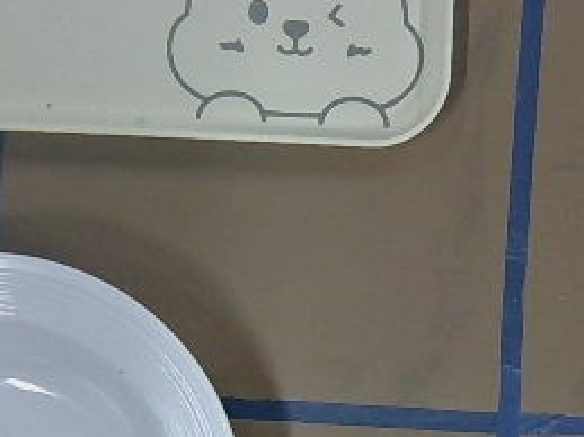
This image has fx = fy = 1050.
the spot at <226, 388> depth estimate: 48.8 centimetres.
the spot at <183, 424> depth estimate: 45.9 centimetres.
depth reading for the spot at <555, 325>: 47.3 centimetres.
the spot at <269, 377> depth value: 48.6 centimetres.
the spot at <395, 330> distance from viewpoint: 48.1 centimetres.
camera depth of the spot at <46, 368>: 48.1 centimetres.
